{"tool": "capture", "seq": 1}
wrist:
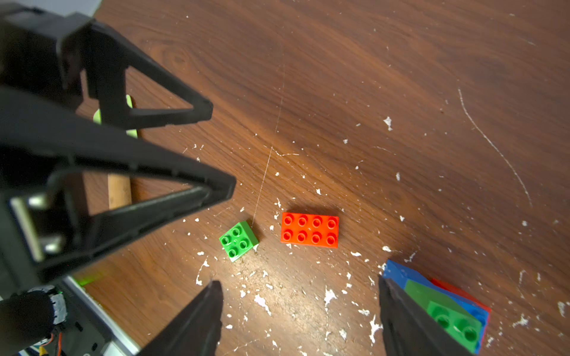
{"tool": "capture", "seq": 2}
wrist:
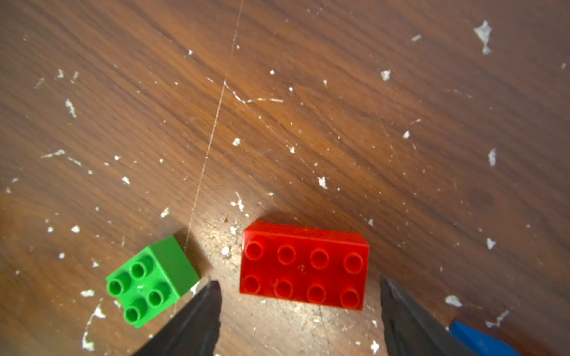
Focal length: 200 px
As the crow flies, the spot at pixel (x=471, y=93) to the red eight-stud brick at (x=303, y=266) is 12.4 cm.
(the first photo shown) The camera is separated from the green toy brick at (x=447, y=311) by 12.6 cm.
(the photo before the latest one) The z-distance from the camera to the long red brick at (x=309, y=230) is 22.2 cm.
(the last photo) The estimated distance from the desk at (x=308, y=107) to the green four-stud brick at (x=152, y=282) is 12.4 cm.
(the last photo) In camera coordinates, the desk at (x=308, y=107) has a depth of 11.6 cm.
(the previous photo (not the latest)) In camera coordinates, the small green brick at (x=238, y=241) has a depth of 23.3 cm.
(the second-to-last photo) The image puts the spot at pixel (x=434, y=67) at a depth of 23.7 cm.
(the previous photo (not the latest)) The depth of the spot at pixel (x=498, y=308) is 20.1 cm.
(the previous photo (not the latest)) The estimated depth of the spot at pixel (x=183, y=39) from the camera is 30.0 cm.
